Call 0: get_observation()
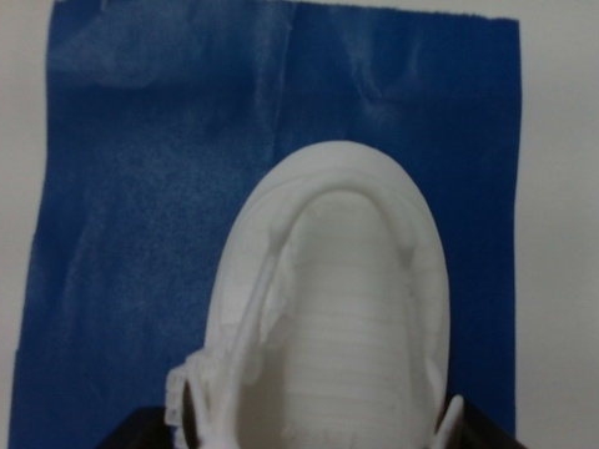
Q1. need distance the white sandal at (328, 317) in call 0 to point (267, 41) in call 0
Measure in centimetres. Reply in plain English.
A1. The distance separating the white sandal at (328, 317) in call 0 and point (267, 41) in call 0 is roughly 7.2 cm.

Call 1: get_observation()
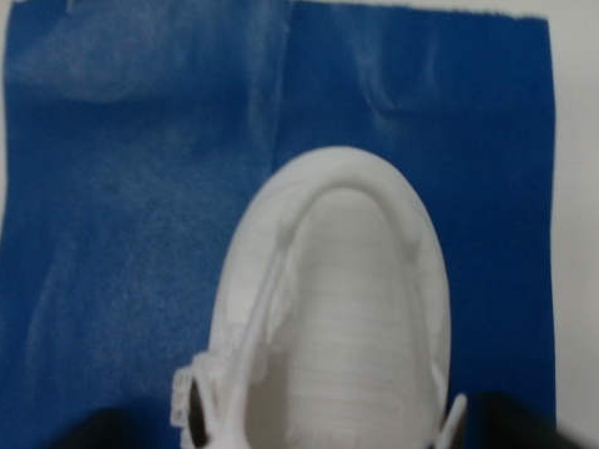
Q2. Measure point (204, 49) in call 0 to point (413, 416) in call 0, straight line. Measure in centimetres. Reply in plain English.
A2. From point (204, 49) in call 0 to point (413, 416) in call 0 it is 10.1 cm.

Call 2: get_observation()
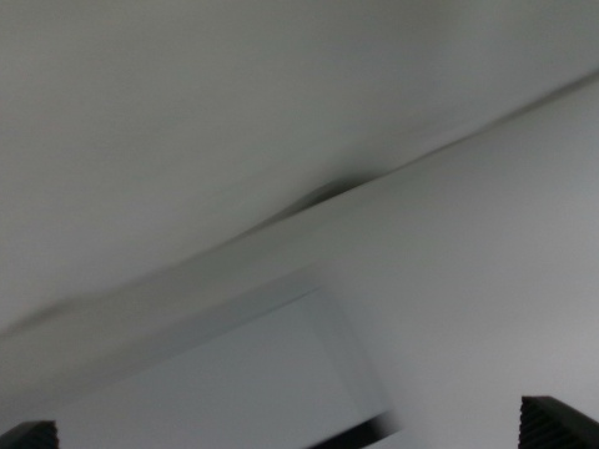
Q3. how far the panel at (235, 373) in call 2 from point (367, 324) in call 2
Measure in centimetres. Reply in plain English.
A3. The straight-line distance between the panel at (235, 373) in call 2 and point (367, 324) in call 2 is 8.1 cm.

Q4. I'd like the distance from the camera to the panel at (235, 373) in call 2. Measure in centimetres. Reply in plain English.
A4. The z-distance from the camera to the panel at (235, 373) in call 2 is 32.6 cm.

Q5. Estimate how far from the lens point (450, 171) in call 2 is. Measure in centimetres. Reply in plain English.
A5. Point (450, 171) in call 2 has a depth from the camera of 35.1 cm.

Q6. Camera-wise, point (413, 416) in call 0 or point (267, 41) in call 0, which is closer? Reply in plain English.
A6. Of point (413, 416) in call 0 and point (267, 41) in call 0, the one in front from the camera's view is point (413, 416) in call 0.

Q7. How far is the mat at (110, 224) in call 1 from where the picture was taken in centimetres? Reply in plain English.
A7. The depth of the mat at (110, 224) in call 1 is 13.3 cm.

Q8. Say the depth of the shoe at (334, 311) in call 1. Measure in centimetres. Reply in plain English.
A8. The depth at the shoe at (334, 311) in call 1 is 12.1 cm.

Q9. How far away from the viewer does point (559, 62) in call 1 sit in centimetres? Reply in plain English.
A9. The distance from the camera to point (559, 62) in call 1 is 12.9 cm.

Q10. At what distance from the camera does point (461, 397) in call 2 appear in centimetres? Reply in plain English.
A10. The camera is separated from point (461, 397) in call 2 by 30.8 cm.

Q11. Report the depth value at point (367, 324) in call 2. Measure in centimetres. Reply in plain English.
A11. Seen from the camera, point (367, 324) in call 2 lies at a depth of 32.9 cm.

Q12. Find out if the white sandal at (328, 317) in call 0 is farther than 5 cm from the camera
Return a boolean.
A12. True

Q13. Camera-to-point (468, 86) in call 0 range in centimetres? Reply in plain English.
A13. Seen from the camera, point (468, 86) in call 0 lies at a depth of 14.3 cm.

